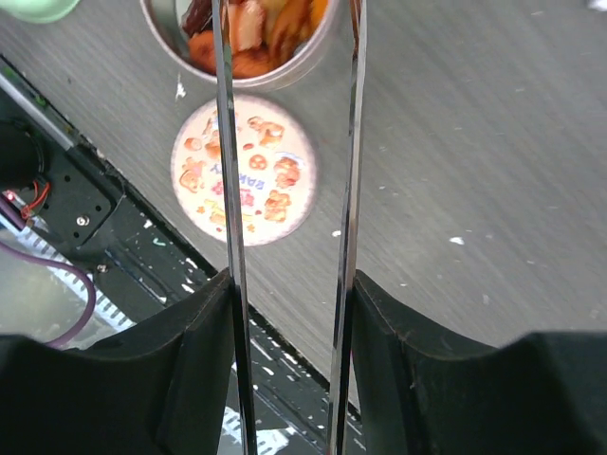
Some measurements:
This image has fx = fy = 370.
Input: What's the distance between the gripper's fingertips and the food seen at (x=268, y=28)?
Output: Looks like 20.9 cm.
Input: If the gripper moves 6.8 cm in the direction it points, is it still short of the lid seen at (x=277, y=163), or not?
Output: Yes.
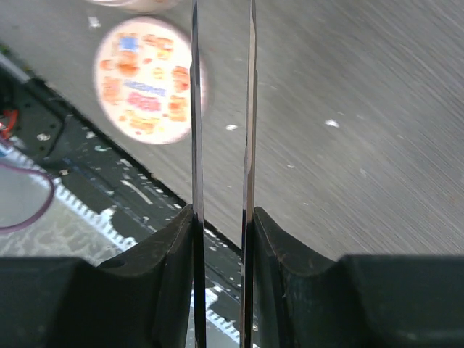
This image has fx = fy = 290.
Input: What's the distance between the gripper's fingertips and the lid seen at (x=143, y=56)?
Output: Looks like 22.4 cm.
